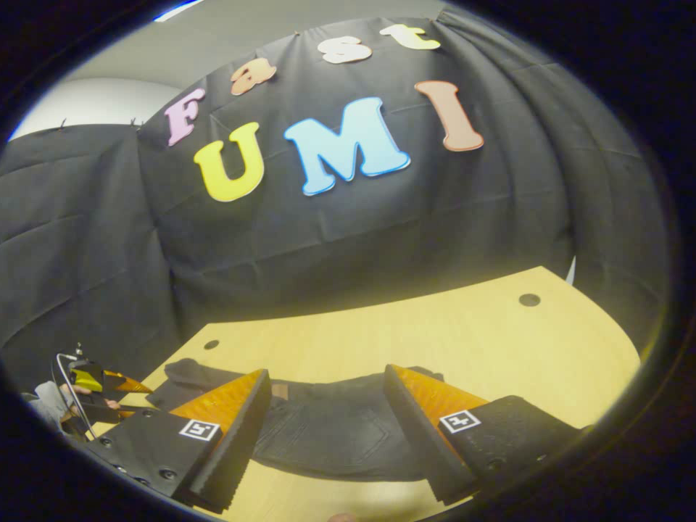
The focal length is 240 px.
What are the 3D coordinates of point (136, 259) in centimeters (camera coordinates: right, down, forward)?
(-103.4, -2.0, 78.9)

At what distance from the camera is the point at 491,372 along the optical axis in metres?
0.285

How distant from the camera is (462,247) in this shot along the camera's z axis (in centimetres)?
68.7

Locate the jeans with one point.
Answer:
(328, 438)

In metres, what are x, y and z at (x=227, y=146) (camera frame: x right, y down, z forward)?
(-0.436, -0.497, 0.681)

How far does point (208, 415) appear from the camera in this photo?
0.071 meters

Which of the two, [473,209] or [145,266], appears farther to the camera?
[145,266]

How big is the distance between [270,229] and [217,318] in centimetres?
56.8

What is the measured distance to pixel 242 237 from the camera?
77.2 cm

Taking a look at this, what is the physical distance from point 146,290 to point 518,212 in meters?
1.644

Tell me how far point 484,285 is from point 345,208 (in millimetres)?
491

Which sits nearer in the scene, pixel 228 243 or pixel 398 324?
pixel 398 324

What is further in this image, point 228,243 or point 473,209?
point 228,243

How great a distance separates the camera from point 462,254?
694 mm

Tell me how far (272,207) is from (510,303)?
0.770 metres

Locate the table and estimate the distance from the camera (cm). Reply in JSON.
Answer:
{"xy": [437, 333], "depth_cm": 44.5}

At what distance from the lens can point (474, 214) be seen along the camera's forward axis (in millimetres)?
653

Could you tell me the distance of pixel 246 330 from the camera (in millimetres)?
659

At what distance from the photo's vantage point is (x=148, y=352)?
2.545 ft
